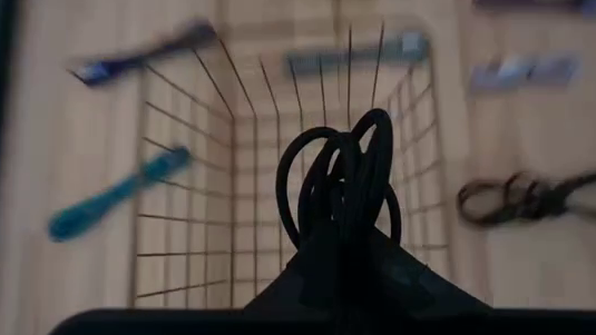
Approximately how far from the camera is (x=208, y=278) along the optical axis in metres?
0.369

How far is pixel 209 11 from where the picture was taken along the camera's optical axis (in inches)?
17.32

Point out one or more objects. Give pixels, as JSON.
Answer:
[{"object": "black coiled USB-C cable", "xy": [335, 179]}]

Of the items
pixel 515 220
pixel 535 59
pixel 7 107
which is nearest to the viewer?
pixel 515 220

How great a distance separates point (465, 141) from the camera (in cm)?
36.8

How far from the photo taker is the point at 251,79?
41.3cm

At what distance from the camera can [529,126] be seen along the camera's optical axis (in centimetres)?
36.3

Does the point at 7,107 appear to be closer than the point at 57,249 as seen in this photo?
No

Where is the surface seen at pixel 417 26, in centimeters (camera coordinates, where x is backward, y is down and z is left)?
(-40.3, -15.9, -13.4)

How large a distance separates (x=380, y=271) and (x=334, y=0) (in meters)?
0.412

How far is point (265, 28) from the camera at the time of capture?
42.6 centimetres

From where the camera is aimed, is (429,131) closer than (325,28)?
Yes

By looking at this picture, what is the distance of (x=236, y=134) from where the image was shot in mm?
401

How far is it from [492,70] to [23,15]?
559mm

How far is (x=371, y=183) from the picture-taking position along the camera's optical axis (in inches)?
4.22

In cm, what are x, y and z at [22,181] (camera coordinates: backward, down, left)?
(-41.7, 1.7, 30.8)

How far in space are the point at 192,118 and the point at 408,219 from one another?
25.9cm

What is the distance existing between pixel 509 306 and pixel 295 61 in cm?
33.5
